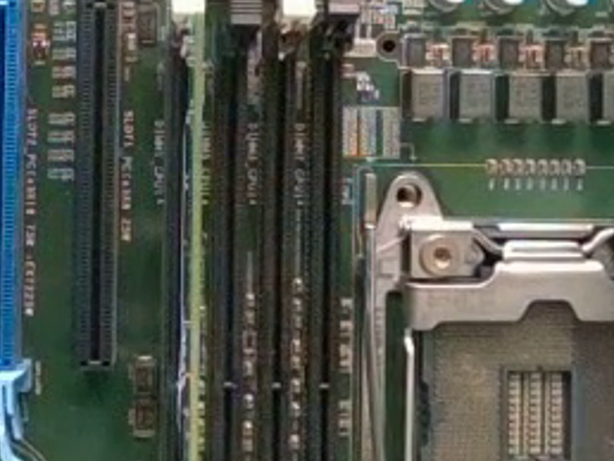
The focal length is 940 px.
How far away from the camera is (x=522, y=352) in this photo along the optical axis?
8.52 inches

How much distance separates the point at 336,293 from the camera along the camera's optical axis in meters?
0.209

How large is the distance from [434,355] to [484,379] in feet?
0.040

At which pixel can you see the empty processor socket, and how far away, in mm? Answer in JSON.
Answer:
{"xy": [539, 398], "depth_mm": 218}

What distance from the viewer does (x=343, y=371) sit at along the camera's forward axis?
0.691ft

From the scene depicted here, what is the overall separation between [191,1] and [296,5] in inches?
0.82

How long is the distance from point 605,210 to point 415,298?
1.92 inches

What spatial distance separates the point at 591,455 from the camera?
22.1 centimetres

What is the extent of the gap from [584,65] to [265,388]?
0.329 feet

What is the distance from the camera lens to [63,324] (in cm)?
20.0

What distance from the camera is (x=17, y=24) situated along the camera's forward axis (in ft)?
0.614

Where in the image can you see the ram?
(196, 260)

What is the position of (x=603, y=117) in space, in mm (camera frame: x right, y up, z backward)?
(63, 25, -214)

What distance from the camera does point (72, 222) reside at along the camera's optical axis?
199 mm

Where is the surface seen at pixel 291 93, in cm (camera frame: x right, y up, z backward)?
(-0.4, 3.0, -20.3)

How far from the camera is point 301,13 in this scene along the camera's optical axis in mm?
186
